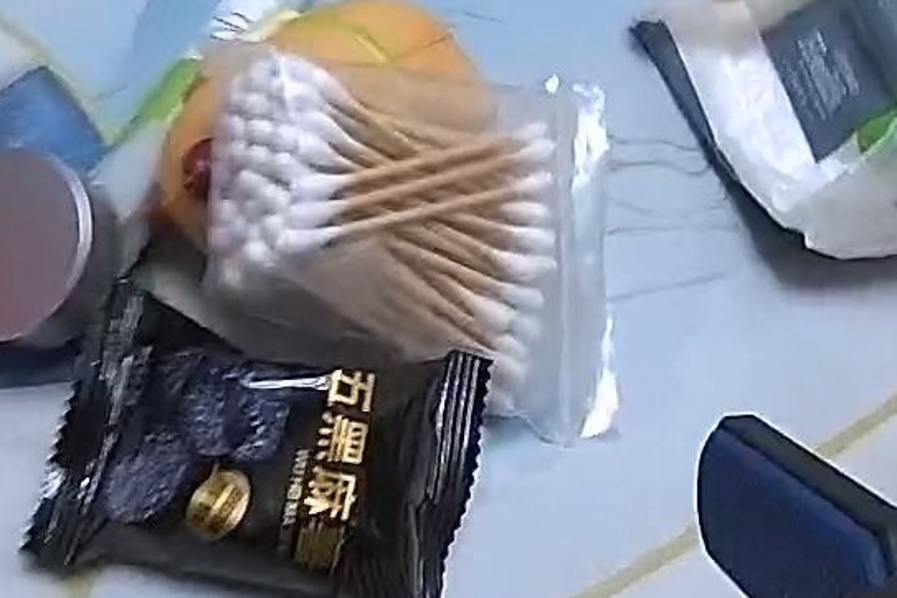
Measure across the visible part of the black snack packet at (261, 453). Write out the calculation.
Actual size ≈ 7.7 cm
Endpoints: (67, 408), (468, 501)
Size in the image = sqrt((468 - 67)^2 + (501 - 408)^2) = 412 px
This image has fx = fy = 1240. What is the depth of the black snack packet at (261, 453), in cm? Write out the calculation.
Depth = focal length * actual size / size in the image = 1240 * 7.7 / 412 = 23.2 cm
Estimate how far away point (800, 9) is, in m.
0.317
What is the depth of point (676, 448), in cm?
25.9
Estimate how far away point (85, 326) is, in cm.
24.1
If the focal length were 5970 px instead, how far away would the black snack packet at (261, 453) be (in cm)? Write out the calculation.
Depth = focal length * actual size / size in the image = 5970 * 7.7 / 412 = 111.6 cm
